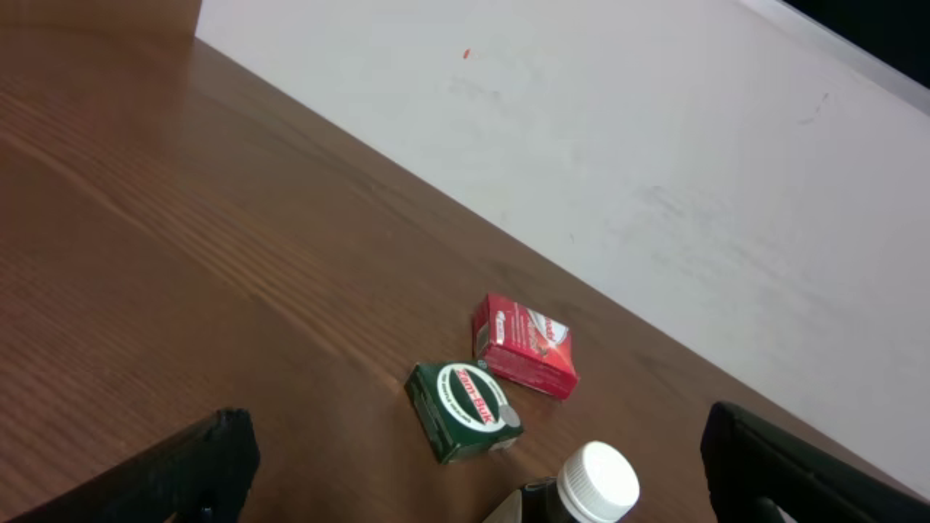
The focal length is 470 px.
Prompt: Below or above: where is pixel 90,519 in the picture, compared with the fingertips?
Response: below

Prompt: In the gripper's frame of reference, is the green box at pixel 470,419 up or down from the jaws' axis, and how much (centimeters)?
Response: down by 15.1 centimeters

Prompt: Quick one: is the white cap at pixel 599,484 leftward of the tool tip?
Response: no

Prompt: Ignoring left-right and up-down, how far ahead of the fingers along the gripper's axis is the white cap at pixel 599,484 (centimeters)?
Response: 6.2 centimeters

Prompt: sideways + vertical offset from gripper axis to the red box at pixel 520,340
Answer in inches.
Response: right by 1.6 inches, then down by 6.1 inches

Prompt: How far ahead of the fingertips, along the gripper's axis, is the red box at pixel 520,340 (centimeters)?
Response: 24.6 centimeters

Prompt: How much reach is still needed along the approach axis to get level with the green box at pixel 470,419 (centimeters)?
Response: 15.6 centimeters

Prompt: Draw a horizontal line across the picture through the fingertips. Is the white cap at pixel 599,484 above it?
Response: no

